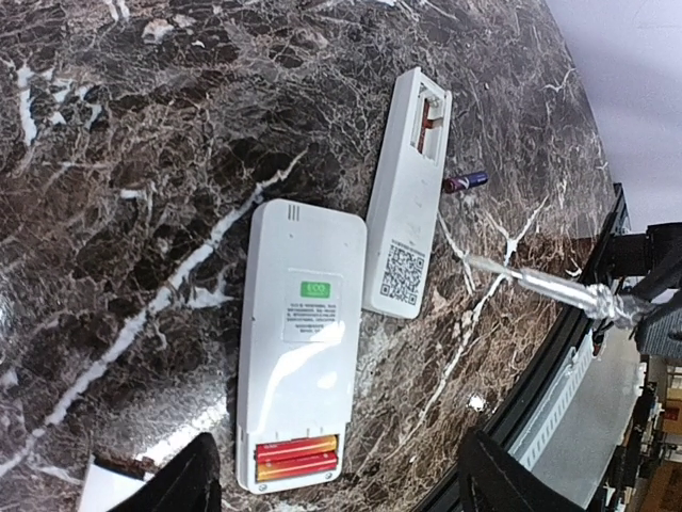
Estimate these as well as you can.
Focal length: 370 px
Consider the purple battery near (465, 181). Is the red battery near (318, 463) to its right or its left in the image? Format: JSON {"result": "left"}
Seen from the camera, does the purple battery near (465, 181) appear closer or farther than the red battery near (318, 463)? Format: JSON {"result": "farther"}
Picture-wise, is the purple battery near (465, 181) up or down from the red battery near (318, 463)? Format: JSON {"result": "up"}
